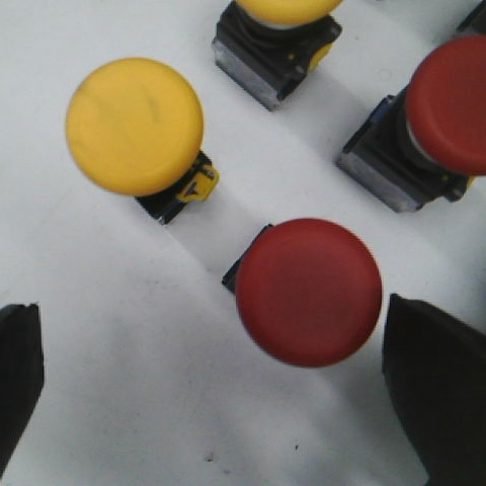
Prompt: If I exchange the positions of the yellow button at (x=134, y=124) and the red button at (x=309, y=288), which way does the red button at (x=309, y=288) travel in this photo, right or left?
Response: left

Prompt: Would denying that the red button at (x=309, y=288) is to the right of the yellow button at (x=134, y=124) be a mistake?
Response: yes

